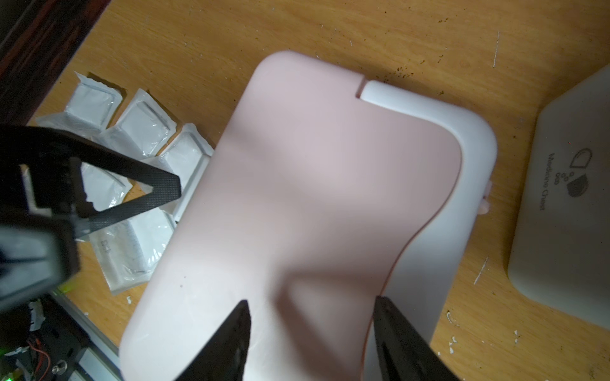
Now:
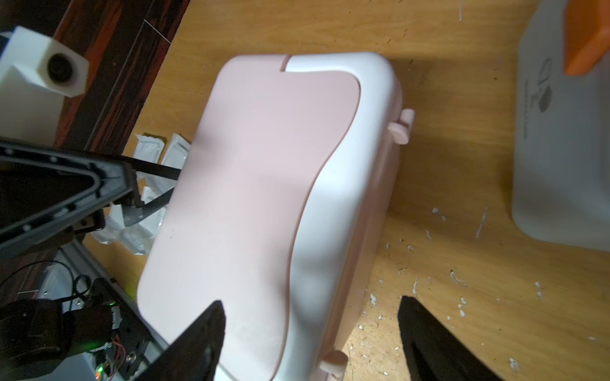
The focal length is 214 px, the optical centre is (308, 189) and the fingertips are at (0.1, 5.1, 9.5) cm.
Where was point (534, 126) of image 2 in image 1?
[556, 204]
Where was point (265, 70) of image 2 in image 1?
[333, 87]
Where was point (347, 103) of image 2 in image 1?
[446, 169]
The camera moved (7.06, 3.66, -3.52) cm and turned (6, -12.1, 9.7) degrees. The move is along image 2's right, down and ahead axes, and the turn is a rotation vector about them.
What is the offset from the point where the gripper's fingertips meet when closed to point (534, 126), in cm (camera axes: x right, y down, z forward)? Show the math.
In image 1: (556, 204)
Lens distortion: small
Corrected for the turn = (556, 204) rotated by (-6, 12.1, -9.7) degrees = (701, 174)
Disparity in x = 701 - 534 = 167 px
Pixels from centre = 701 - 308 = 393 px
Depth = (focal length * move right - pixels from centre * move ahead) / disparity = (214 * 7.06 - 393 * (-3.52)) / 167 = (1510.84 - (-1383.36)) / 167 = 2894.2 / 167 = 17.3 cm
Right of the camera ≈ 18.4 cm
Down from the camera ≈ -4.7 cm
Offset = (right, down, depth) - fingertips = (18.4, -4.7, 17.3) - (0.1, 5.1, 9.5) = (18.3, -9.8, 7.8) cm
Between the fingers? no
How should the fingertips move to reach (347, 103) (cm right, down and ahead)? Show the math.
In image 1: (446, 169)
Lens distortion: small
Corrected for the turn = (446, 169) rotated by (-6, 12.1, -9.7) degrees = (514, 159)
Disparity in x = 514 - 347 = 167 px
Pixels from centre = 514 - 308 = 206 px
Depth = (focal length * move right - pixels from centre * move ahead) / disparity = (214 * 7.06 - 206 * (-3.52)) / 167 = (1510.84 - (-725.12)) / 167 = 2235.96 / 167 = 13.4 cm
Right of the camera ≈ 2.4 cm
Down from the camera ≈ -5.0 cm
Offset = (right, down, depth) - fingertips = (2.4, -5.0, 13.4) - (0.1, 5.1, 9.5) = (2.3, -10.1, 3.9) cm
Between the fingers? no
